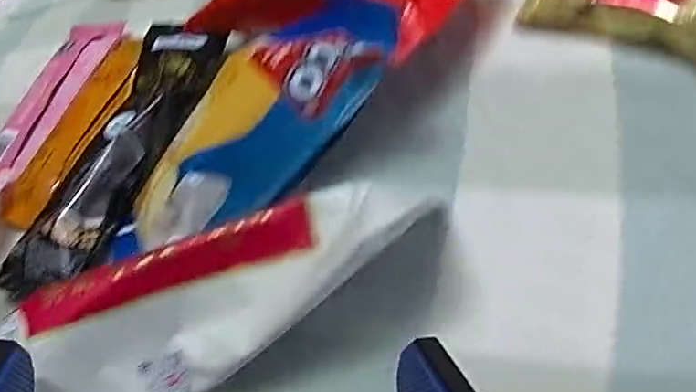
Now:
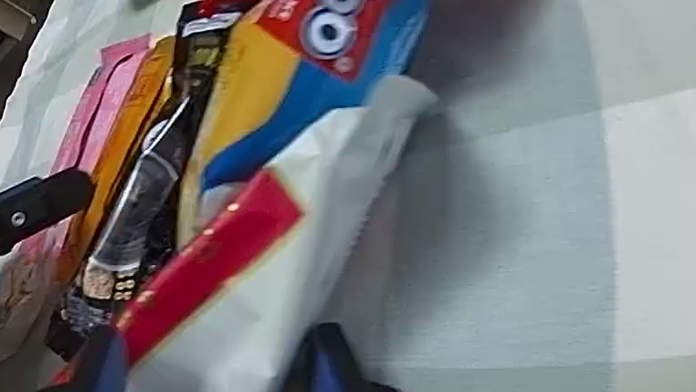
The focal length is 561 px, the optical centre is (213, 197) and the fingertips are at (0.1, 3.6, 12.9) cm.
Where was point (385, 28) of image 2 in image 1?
[344, 91]
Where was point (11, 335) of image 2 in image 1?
out of view
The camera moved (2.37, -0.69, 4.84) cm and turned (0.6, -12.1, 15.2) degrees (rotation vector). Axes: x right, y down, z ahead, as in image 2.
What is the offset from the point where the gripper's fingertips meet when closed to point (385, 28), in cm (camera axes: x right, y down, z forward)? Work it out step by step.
Match in image 1: (344, 91)
Lens distortion: too large to triangulate
Estimated depth ≈ 11.5 cm
Right of the camera ≈ 3.8 cm
Down from the camera ≈ -3.7 cm
From the fingertips = (right, down, depth) - fingertips = (3.8, -3.7, 11.5) - (0.1, 3.6, 12.9) = (3.7, -7.3, -1.4) cm
If I closed now, would that point be between the fingertips? no
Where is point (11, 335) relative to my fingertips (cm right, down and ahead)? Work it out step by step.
Match in image 1: out of view, so can't triangulate
Estimated depth ≈ 24.6 cm
Right of the camera ≈ -9.5 cm
Down from the camera ≈ 6.5 cm
From the fingertips = (right, down, depth) - fingertips = (-9.5, 6.5, 24.6) - (0.1, 3.6, 12.9) = (-9.6, 2.9, 11.7) cm
If I closed now, would that point be between the fingertips? no
